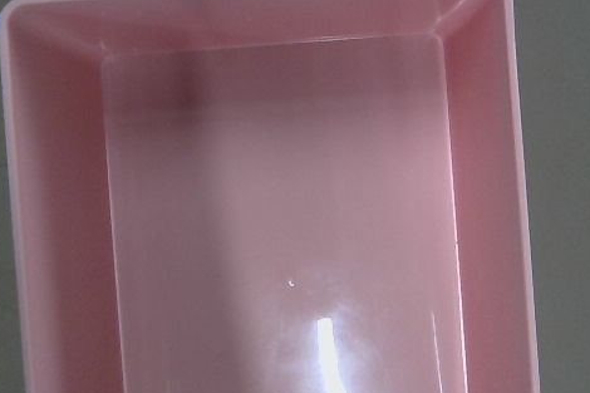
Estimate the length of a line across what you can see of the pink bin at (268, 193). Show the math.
Real size ≈ 24.5 cm
Edges: (15, 246), (524, 211)
Size in the image = √((524 - 15)² + (246 - 211)²) = 510 px
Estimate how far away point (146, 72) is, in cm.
37.6
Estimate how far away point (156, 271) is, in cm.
37.7
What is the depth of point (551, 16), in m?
0.382
